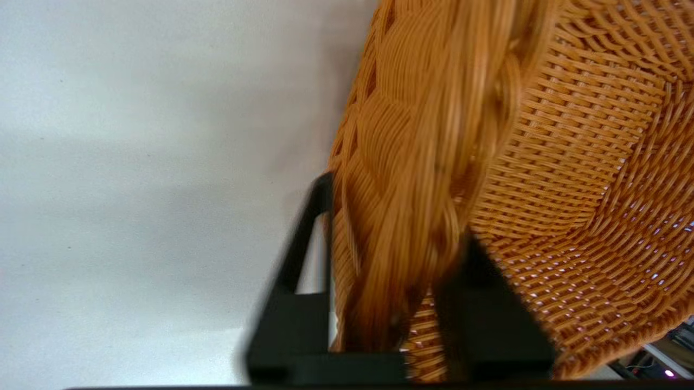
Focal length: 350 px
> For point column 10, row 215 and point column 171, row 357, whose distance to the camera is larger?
point column 171, row 357
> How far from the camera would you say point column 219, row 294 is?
roughly 17.3 centimetres
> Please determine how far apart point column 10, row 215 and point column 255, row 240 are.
roughly 8.6 centimetres
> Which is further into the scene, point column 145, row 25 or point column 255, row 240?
point column 255, row 240
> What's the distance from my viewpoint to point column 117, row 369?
roughly 16.9 centimetres
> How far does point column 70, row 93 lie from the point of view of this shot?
roughly 10.7 centimetres
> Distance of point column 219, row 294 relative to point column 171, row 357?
roughly 4.5 centimetres
